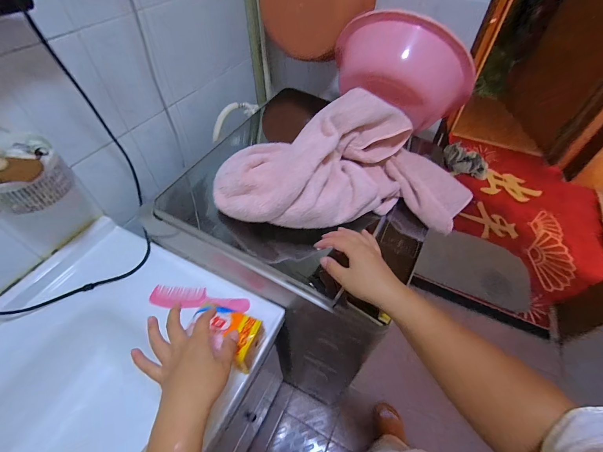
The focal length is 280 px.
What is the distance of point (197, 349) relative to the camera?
0.322 metres

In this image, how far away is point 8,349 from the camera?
20.88 inches

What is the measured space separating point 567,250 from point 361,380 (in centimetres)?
138.4

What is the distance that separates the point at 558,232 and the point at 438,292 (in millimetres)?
818

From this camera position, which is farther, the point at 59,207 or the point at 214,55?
the point at 214,55

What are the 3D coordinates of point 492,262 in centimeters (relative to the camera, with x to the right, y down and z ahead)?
(101.2, 19.2, 150.4)

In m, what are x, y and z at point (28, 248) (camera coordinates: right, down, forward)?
(-0.534, 0.044, 0.556)

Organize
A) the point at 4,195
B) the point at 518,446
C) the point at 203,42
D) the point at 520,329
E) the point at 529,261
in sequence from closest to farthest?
the point at 518,446 → the point at 4,195 → the point at 203,42 → the point at 520,329 → the point at 529,261

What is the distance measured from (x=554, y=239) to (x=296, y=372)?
1584 millimetres

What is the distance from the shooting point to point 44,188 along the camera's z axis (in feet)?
1.509

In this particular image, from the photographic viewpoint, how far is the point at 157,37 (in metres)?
0.632

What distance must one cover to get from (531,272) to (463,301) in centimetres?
40.5

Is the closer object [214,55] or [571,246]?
[214,55]

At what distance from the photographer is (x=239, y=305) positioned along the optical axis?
56.3cm

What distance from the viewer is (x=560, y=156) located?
1.772 m

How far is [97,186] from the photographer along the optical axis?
2.085ft

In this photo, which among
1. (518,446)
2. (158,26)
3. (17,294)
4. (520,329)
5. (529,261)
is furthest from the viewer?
(529,261)

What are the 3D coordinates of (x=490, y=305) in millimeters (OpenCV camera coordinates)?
(907, 380, 1365)

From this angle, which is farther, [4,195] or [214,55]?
[214,55]

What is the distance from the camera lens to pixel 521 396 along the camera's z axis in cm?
27.7

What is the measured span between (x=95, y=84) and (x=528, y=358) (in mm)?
1767

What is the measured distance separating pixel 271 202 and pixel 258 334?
22.6cm

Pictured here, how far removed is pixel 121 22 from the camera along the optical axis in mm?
556
